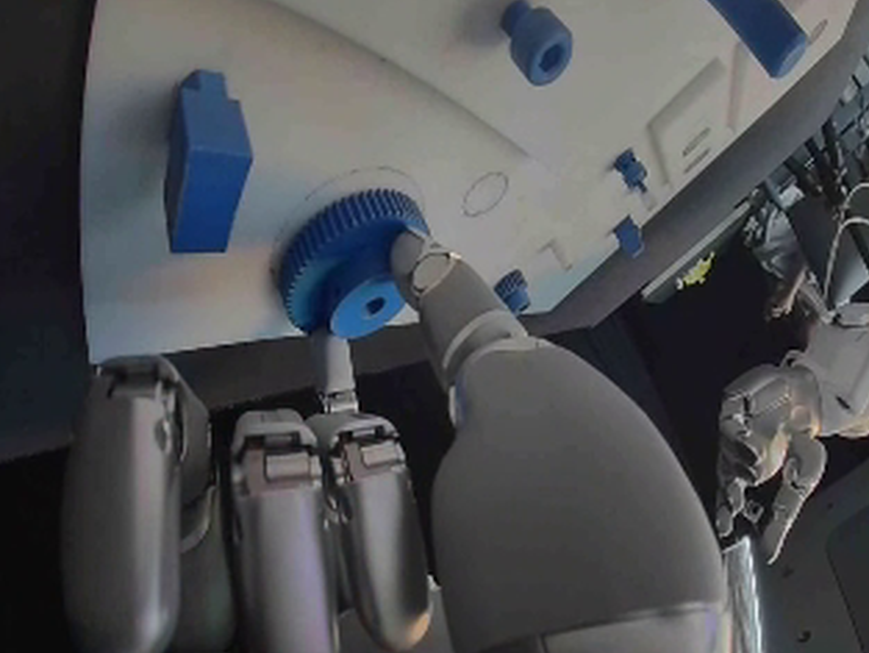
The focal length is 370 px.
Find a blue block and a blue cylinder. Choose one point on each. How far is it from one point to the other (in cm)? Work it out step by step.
Blue block: at (212, 154), depth ≈ 5.3 cm
Blue cylinder: at (540, 43), depth ≈ 6.5 cm
Gap across the image ≈ 6.5 cm
Depth gap = 6.5 − 5.3 = 1.2 cm
Total distance = √(gap across the image² + depth gap²) = √(6.5² + 1.2²) = 6.6 cm
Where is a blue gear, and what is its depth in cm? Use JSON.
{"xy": [337, 276], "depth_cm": 12.5}
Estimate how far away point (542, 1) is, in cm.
7.3
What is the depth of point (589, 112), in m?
0.124
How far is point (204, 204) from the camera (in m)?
0.059
